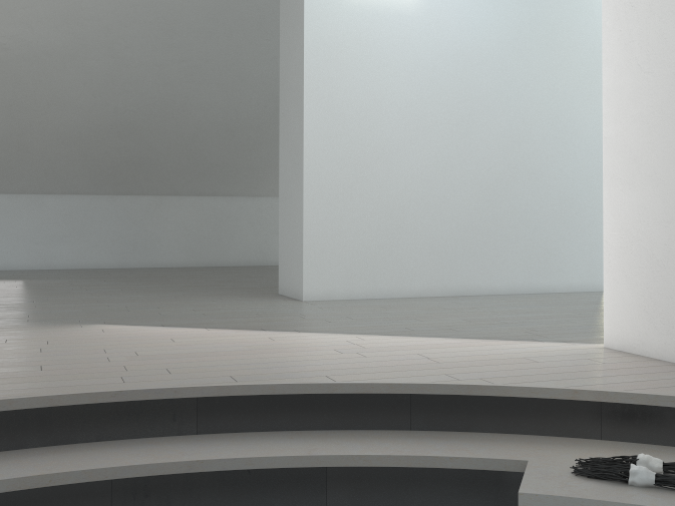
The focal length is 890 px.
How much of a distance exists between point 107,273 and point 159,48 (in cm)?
265

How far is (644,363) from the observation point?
3.73 metres

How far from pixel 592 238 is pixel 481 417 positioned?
4.55 meters

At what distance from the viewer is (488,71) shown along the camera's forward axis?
7093mm

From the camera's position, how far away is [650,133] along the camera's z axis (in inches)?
151

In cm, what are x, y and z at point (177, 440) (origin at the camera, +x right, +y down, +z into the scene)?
(-56, 66, 320)

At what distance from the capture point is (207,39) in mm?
9291

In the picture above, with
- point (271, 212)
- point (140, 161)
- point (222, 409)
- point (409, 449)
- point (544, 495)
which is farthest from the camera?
point (271, 212)

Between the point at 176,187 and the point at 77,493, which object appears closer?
the point at 77,493

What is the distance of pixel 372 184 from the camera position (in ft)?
22.3

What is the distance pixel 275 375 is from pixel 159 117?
717cm

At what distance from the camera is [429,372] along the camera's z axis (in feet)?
11.6

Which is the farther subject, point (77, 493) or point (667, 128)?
point (667, 128)

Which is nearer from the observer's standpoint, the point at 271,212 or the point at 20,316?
the point at 20,316

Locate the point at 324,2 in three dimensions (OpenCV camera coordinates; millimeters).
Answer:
(-100, -1896, 6629)

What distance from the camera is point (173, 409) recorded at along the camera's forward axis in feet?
10.7

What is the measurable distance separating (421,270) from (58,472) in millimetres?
4444

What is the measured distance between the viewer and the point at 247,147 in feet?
35.7

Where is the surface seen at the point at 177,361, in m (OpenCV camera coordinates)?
(-0.68, 0.46, 3.86)

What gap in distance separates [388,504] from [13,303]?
4.39 metres

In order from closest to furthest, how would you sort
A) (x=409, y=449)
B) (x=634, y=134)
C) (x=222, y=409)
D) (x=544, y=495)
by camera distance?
(x=544, y=495), (x=409, y=449), (x=222, y=409), (x=634, y=134)

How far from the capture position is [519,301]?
662 cm

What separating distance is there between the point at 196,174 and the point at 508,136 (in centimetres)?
506
